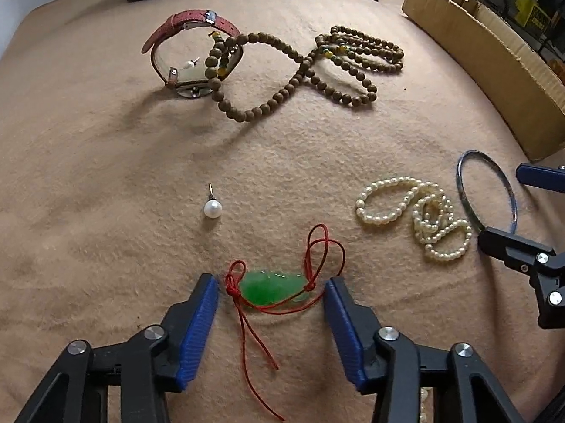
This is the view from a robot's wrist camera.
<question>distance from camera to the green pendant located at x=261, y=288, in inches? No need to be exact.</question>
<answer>5 in</answer>
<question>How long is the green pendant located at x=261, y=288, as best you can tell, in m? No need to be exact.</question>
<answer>0.03 m</answer>
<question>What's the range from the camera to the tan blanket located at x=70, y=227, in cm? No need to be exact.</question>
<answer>12 cm</answer>
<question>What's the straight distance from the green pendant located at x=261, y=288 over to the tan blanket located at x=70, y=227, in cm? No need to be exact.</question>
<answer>11 cm</answer>
